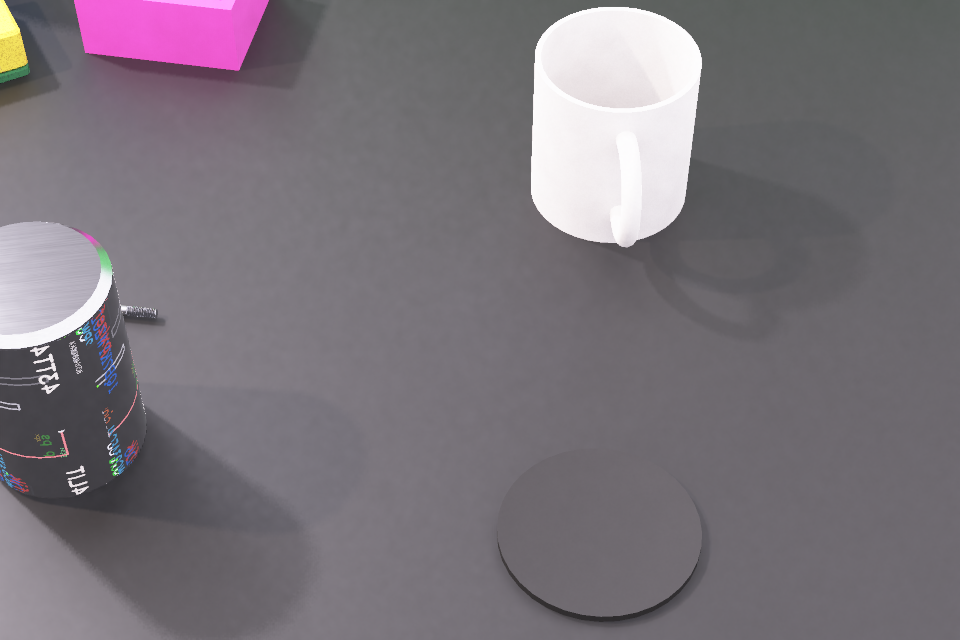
what depth is pixel (623, 191) at
A) 81.5 cm
B) 25.7 cm
C) 145.2 cm
D) 45.8 cm
A
Determine whether the mug at (613, 140) is positioned farther from the camera than the can at (63, 365).
A) Yes
B) No
A
How much more distant than pixel (505, 286) is pixel (692, 14)?
A) 34.8 cm
B) 22.9 cm
C) 9.9 cm
D) 15.1 cm
D
Is it pixel (643, 209) or pixel (638, 637) that's closer to the camera?
A) pixel (643, 209)
B) pixel (638, 637)
B
What's the as-the-crow-flies distance from the can at (63, 365) to the coaster at (599, 534)?
A) 50.5 cm
B) 24.3 cm
C) 11.7 cm
D) 5.7 cm
B
Distance between the mug at (613, 140) and pixel (623, 191) please
A) 4.4 cm
B) 6.3 cm
C) 8.9 cm
D) 3.1 cm
D
Distance of the coaster at (599, 534) from the lens?
A) 36.2 cm
B) 75.5 cm
B
Depth reading at pixel (616, 467)?
A) 167.5 cm
B) 78.0 cm
C) 359.5 cm
B
